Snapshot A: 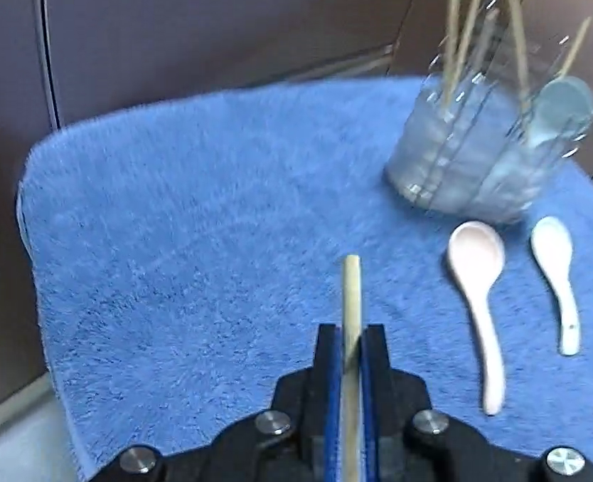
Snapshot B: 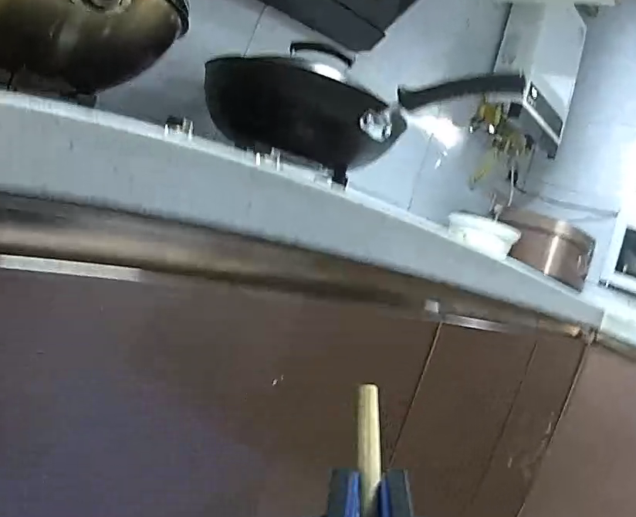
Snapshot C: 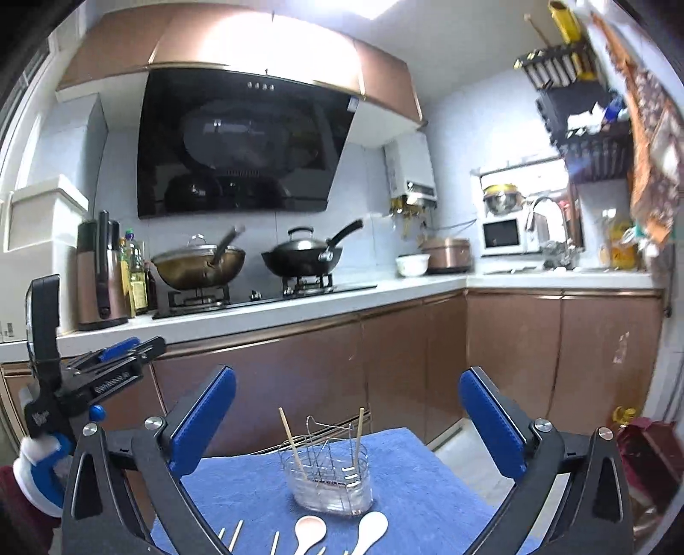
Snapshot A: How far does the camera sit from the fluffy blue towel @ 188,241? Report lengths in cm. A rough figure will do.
30 cm, roughly.

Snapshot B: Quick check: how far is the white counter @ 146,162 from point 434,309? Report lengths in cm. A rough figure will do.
About 31 cm.

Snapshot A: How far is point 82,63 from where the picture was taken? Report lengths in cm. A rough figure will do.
That's 33 cm.

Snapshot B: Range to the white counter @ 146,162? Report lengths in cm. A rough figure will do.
It's roughly 24 cm from the lens.

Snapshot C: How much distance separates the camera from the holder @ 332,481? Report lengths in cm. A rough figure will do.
About 33 cm.

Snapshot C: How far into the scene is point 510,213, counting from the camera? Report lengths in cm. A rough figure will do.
130 cm.

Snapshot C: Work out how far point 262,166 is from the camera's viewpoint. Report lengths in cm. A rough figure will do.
Roughly 83 cm.

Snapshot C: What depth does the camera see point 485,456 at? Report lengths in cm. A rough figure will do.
Its depth is about 91 cm.

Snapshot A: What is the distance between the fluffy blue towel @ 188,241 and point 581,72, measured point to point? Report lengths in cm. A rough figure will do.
Straight line: 114 cm.

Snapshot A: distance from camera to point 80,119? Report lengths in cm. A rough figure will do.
Its depth is about 37 cm.

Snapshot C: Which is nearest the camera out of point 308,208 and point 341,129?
That's point 341,129.

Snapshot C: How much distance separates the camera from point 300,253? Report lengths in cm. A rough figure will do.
Estimated at 88 cm.

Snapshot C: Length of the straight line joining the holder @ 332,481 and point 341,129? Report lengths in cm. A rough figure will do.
They're about 120 cm apart.

